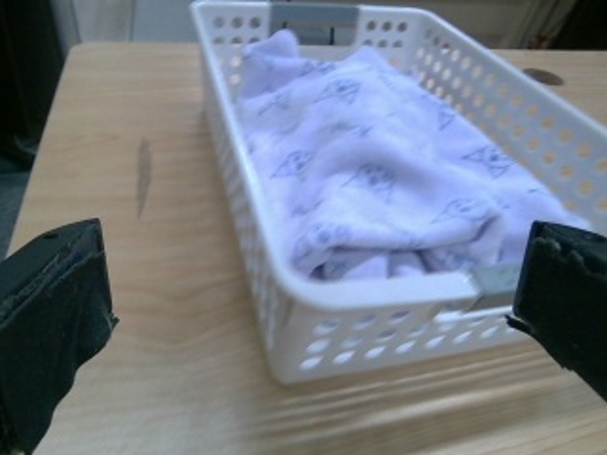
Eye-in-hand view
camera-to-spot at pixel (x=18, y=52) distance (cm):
100.1
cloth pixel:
(x=380, y=181)
